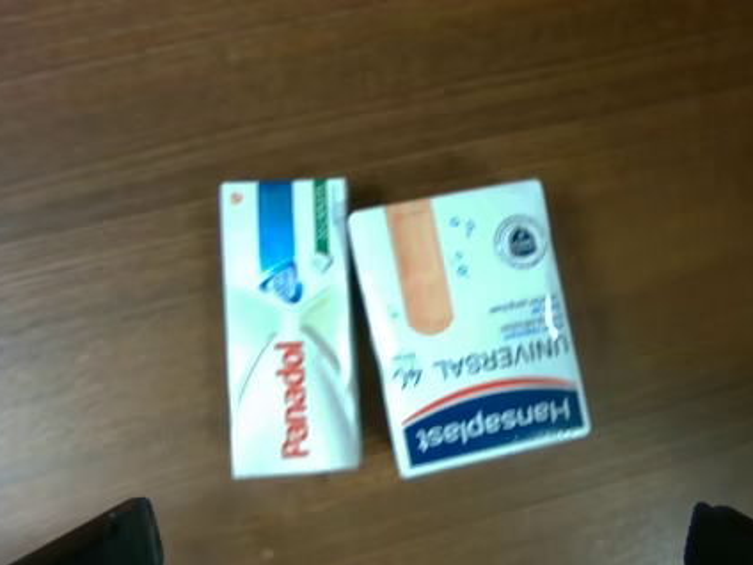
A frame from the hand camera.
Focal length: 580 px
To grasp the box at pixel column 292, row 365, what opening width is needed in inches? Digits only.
1.9

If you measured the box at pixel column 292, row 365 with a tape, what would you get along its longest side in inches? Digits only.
4.7

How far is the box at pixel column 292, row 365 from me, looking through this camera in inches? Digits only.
9.1

